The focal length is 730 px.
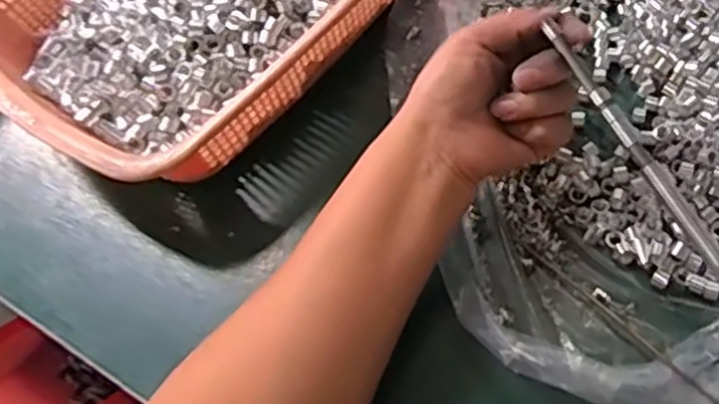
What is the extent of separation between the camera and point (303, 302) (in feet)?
1.311

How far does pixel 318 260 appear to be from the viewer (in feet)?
1.329

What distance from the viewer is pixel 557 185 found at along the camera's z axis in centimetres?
45.7

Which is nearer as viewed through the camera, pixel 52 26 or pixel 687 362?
pixel 687 362

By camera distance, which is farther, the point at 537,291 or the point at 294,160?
the point at 294,160

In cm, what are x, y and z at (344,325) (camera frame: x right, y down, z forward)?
(-0.4, 6.2, 39.8)

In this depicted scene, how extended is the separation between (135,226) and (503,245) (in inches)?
9.40

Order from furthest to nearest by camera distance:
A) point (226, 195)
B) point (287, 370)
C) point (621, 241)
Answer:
point (226, 195)
point (621, 241)
point (287, 370)

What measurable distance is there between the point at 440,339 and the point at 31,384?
34.04 inches

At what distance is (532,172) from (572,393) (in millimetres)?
138

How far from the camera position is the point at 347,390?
40.3 centimetres

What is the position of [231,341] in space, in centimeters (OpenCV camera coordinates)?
(-5.9, 6.8, 40.7)

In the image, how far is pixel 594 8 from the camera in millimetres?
512

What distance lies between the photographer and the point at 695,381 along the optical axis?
39.8 centimetres

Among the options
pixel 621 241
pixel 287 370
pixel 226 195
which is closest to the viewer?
pixel 287 370

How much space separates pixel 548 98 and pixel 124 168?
243 millimetres

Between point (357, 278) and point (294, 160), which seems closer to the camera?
point (357, 278)

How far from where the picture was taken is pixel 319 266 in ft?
1.325

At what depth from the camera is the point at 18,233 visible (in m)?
0.543

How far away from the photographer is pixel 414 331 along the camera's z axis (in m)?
0.456

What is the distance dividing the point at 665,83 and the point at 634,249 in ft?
0.410

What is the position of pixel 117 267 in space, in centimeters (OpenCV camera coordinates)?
(-14.4, 3.7, 51.9)

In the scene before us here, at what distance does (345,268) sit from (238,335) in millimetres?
61
